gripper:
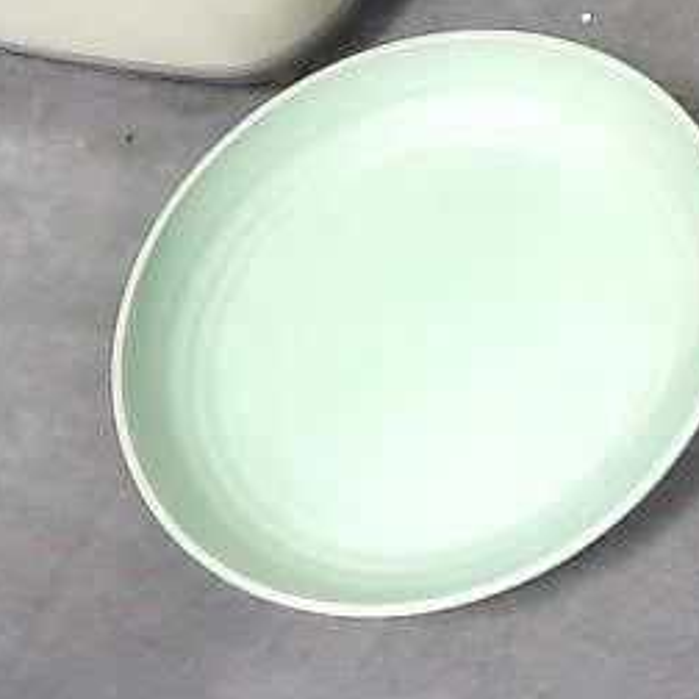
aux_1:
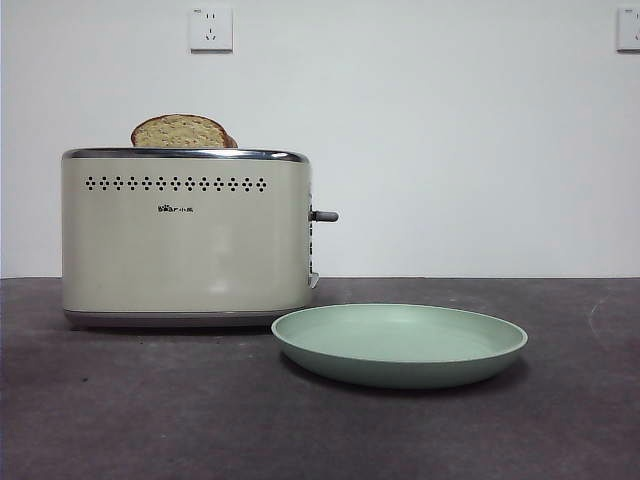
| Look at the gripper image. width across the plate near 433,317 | 0.197 m. |
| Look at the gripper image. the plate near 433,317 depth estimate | 0.393 m. |
